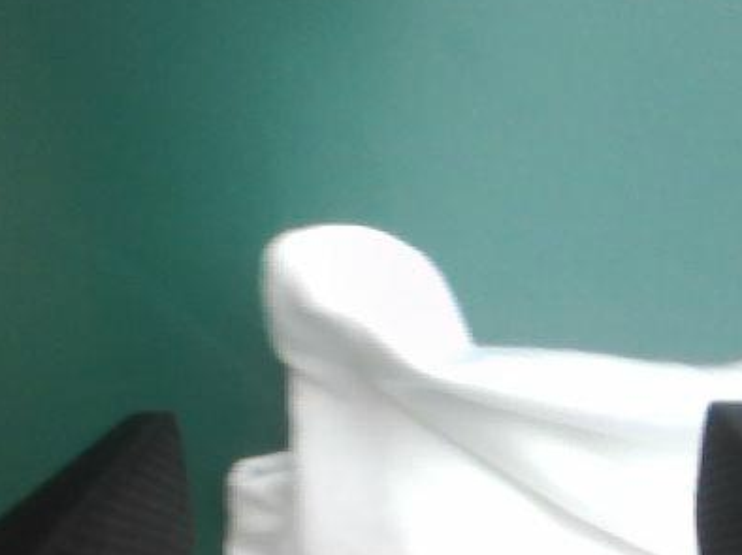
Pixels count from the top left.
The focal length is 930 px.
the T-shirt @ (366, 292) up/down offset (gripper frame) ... Down: 3 centimeters
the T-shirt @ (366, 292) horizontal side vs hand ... Left
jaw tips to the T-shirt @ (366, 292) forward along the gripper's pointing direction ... 13 centimeters
